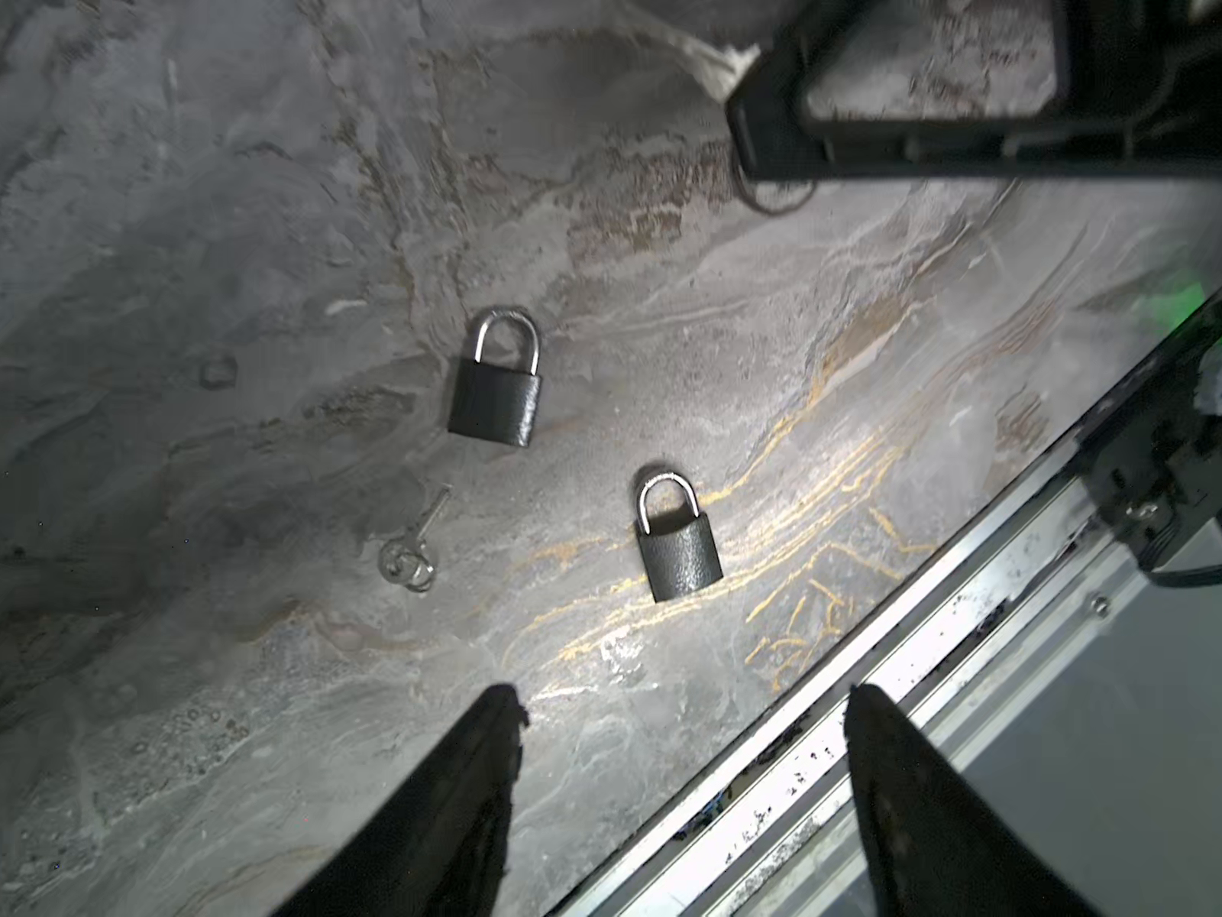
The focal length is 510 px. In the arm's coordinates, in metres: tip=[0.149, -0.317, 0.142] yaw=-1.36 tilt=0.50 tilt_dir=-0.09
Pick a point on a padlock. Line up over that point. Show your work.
Padlock: at (680, 555)
Going straight down, the gripper lands at: (632, 556)
Error right in the picture ≈ 0.020 m
Error up in the picture ≈ 0.003 m
Picture right, in the arm's axes = (cos(yaw), sin(yaw)) = (cos(-1.36), sin(-1.36)) = (0.209, -0.978)
Picture up, in the arm's axes = (-sin(yaw), cos(yaw)) = (0.978, 0.209)
Move = error right · picture right + error up · picture up = 0.020 · (0.209, -0.978) + 0.003 · (0.978, 0.209) = (0.007, -0.019) m
Target = tip + move = (0.149, -0.317) + (0.007, -0.019) = (0.156, -0.336) m
Distance to move = √(0.007² + (-0.019)²) = 0.02025 m
Lined up already (within 0.02 m)? 0.02025 ≥ 0.02, so no
